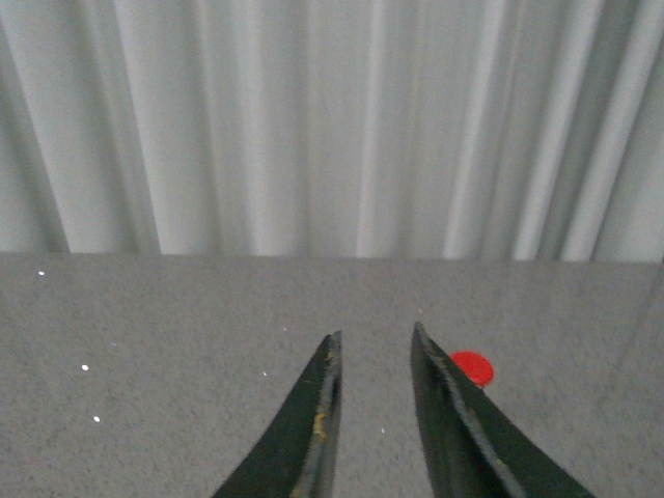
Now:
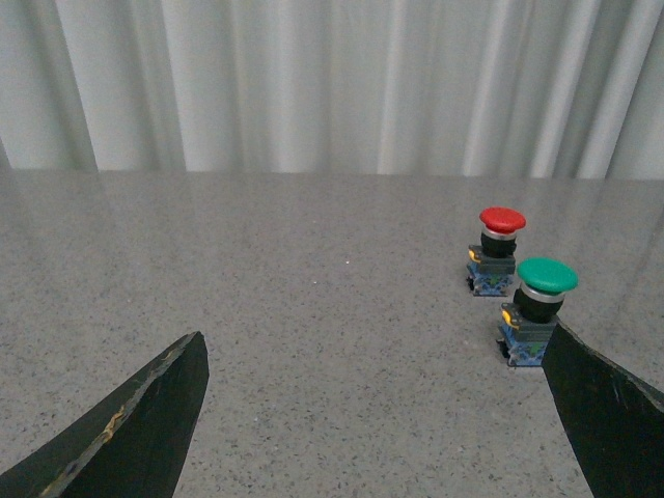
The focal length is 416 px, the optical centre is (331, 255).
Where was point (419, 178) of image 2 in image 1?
[399, 263]
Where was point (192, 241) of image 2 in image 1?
[154, 357]
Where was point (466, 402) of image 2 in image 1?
out of view
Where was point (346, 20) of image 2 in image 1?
[321, 108]
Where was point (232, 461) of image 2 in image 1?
out of view
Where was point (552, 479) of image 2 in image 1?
out of view
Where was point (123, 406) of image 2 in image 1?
on the gripper
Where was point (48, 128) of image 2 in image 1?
[20, 209]
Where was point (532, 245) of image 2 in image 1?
[507, 360]
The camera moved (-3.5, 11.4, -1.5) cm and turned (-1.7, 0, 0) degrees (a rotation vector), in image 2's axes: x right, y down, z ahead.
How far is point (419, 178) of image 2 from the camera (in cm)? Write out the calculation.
In image 1: (399, 263)
Lens distortion: small
Without the rotation = (399, 263) rotated by (1.7, 0, 0) degrees = (399, 251)
Parallax in y = 251 − 178 = 73 px
Pixels from centre = 251 − 255 = -4 px
Depth = (focal length × move down − pixels from centre × move ahead) ÷ parallax = (416 × 11.4 − (-4) × (-1.5)) ÷ 73 = (4742.4 − 6) ÷ 73 = 4736.4 ÷ 73 = 64.9 cm
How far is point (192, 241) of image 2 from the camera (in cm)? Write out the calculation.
In image 1: (154, 357)
Lens distortion: small
Without the rotation = (154, 357) rotated by (1.7, 0, 0) degrees = (155, 344)
Parallax in y = 344 − 241 = 103 px
Pixels from centre = 344 − 255 = 89 px
Depth = (focal length × move down − pixels from centre × move ahead) ÷ parallax = (416 × 11.4 − 89 × (-1.5)) ÷ 103 = (4742.4 − (-133.5)) ÷ 103 = 4875.9 ÷ 103 = 47.3 cm
